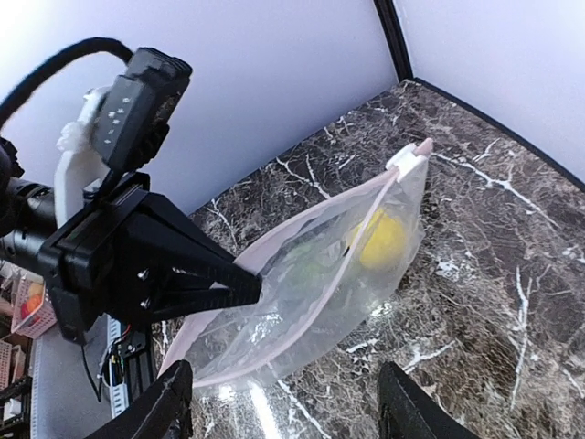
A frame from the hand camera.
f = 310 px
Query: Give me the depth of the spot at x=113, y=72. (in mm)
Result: ~465 mm.
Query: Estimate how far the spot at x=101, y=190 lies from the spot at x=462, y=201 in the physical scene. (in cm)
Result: ~43.0 cm.
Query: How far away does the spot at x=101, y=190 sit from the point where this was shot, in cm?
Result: ~14.7 cm.
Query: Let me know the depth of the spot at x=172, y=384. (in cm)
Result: ~7.7 cm.
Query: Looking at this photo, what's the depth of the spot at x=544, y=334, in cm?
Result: ~24.9 cm.
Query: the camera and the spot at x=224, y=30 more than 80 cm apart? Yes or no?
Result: No.
